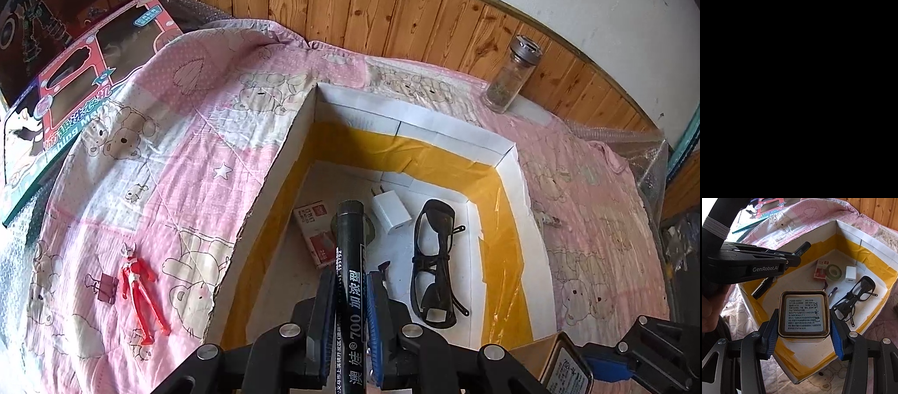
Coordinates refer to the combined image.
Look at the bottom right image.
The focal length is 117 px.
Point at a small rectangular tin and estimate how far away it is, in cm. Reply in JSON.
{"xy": [804, 315], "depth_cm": 10.4}
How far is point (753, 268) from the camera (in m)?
0.089
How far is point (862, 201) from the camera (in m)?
0.469
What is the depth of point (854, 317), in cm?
25.6
